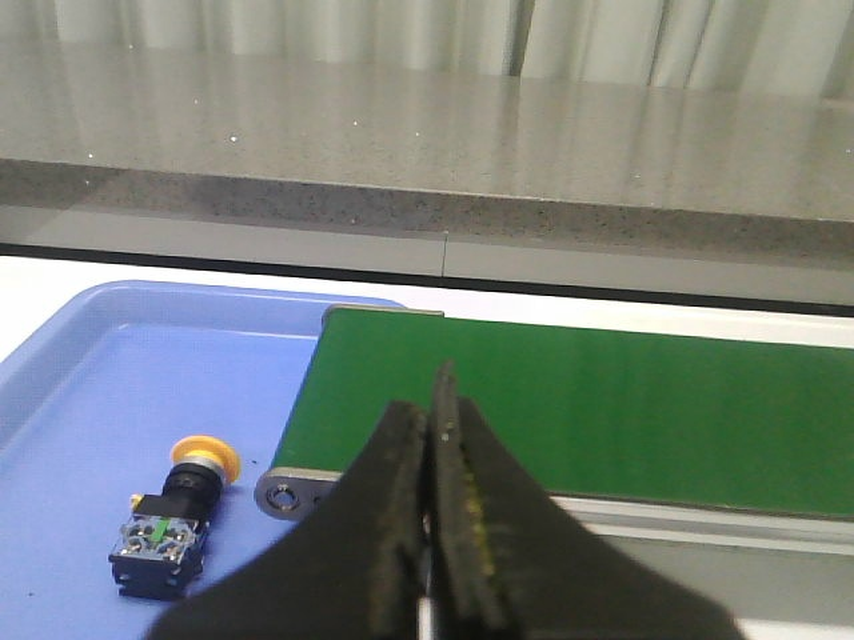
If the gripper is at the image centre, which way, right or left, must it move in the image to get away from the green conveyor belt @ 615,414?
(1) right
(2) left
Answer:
(2)
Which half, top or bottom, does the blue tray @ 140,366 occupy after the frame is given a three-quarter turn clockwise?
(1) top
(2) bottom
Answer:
(2)
